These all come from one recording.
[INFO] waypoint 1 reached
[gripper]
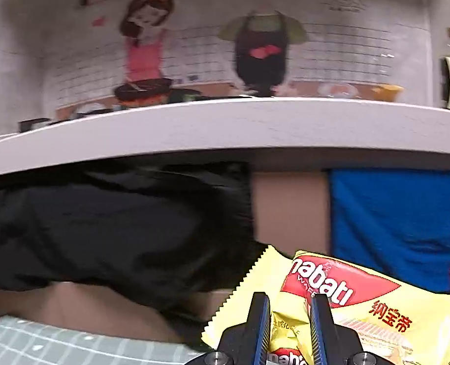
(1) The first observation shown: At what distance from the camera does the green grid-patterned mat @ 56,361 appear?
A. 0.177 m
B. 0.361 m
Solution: B
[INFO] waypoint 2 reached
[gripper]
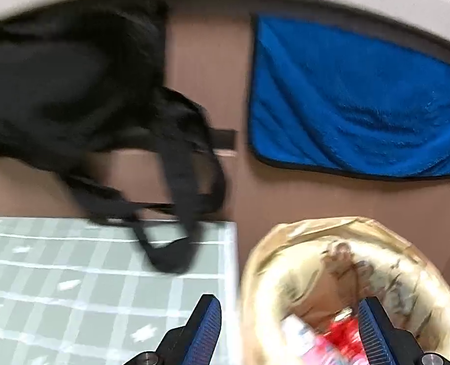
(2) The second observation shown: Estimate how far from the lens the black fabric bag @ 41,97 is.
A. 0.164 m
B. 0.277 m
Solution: B
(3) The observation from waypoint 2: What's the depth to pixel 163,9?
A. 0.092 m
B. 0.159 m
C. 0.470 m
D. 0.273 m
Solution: D
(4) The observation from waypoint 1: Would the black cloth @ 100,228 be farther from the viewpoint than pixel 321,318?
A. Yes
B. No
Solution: A
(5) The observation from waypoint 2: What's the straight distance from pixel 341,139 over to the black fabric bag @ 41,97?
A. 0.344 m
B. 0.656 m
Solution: A
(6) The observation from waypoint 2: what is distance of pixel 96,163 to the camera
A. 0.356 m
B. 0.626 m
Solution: A
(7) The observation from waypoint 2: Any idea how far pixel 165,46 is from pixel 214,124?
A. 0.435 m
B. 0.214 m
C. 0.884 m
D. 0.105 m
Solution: D
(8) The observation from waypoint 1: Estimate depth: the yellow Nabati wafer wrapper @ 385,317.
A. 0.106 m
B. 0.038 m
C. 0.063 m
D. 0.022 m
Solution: A
